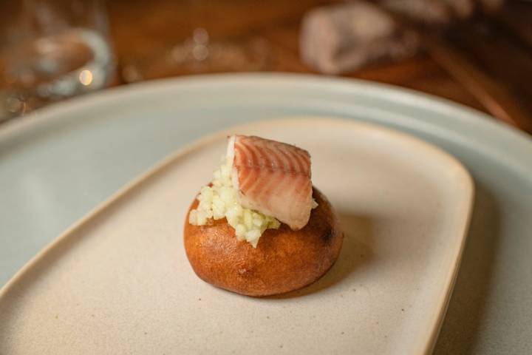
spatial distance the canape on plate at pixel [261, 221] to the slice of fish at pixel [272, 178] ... 1.5 centimetres
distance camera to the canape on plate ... 28.7 centimetres
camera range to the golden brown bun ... 28.9 centimetres
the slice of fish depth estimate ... 28.5 centimetres
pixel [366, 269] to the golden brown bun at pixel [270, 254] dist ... 3.5 centimetres
